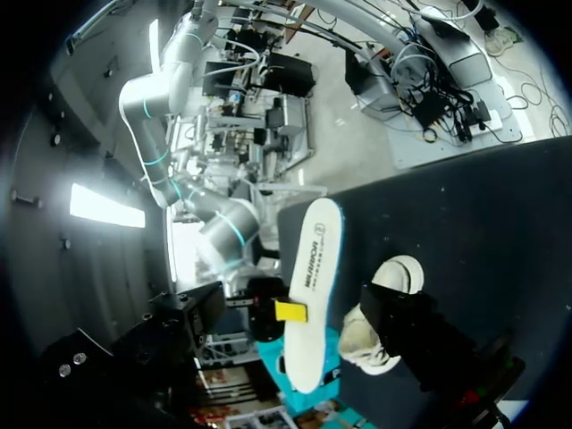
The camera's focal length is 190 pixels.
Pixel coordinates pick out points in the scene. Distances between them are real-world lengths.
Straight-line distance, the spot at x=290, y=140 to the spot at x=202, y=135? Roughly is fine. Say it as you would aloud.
Three feet
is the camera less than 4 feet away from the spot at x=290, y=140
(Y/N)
N
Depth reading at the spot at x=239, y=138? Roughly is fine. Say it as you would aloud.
Twelve feet
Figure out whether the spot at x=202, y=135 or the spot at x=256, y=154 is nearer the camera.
The spot at x=202, y=135
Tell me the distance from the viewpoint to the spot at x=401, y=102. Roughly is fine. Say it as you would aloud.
Two feet
